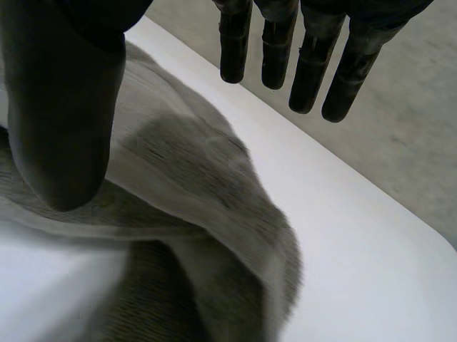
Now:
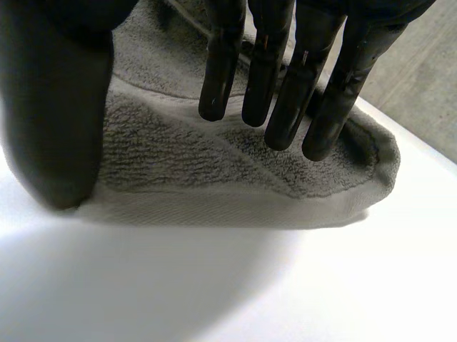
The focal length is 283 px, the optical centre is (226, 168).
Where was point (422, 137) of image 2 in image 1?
[263, 99]
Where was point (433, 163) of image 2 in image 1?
[262, 120]
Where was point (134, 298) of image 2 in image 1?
out of view
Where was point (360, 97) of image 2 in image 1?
[215, 66]
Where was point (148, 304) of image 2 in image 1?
out of view
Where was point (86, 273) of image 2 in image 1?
out of view
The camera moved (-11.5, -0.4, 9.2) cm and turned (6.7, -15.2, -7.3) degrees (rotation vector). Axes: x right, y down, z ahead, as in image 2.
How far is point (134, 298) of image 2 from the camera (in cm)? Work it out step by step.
Same point in image 1: out of view, so can't triangulate
Depth by eye ~ 13.4 cm
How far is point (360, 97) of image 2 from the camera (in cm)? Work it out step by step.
Same point in image 1: (215, 66)
Lens distortion: small
With the camera's turn undone = (215, 66) rotated by (-6.7, 15.2, 7.3) degrees = (301, 104)
Shift in x = 301 - 360 = -59 px
Pixels from centre = 301 - 226 = 75 px
Depth = (focal length * move right - pixels from centre * move ahead) / shift = (283 * (-11.5) - 75 * 9.2) / (-59) = (-3254.5 - 690) / (-59) = -3944.5 / (-59) = 66.9 cm
